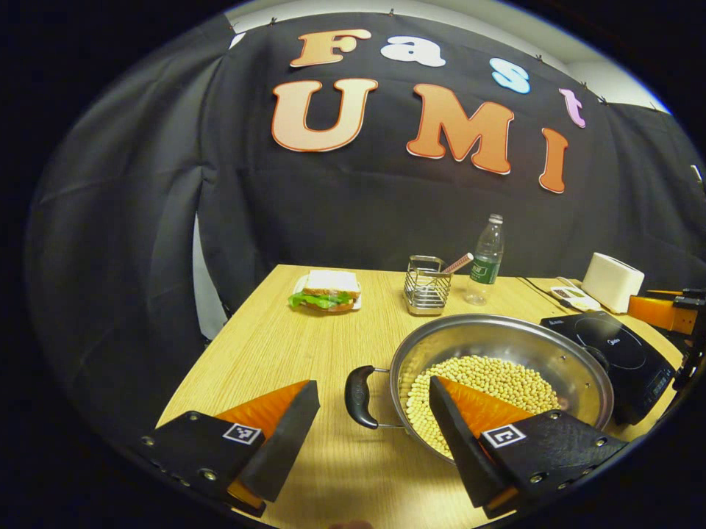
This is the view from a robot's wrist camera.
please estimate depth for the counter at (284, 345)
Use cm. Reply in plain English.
Measured from the camera, the counter at (284, 345) is 32.3 cm away.
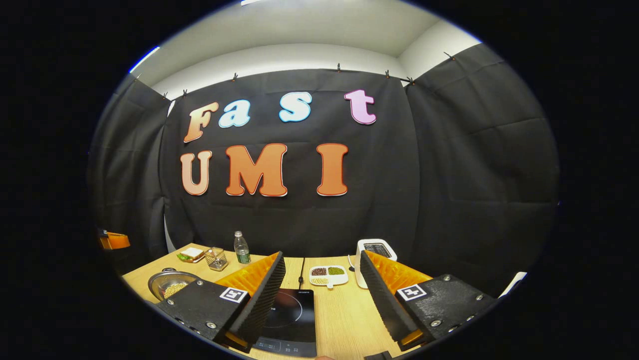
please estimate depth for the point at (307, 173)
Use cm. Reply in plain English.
Measured from the camera, the point at (307, 173) is 79.2 cm away.
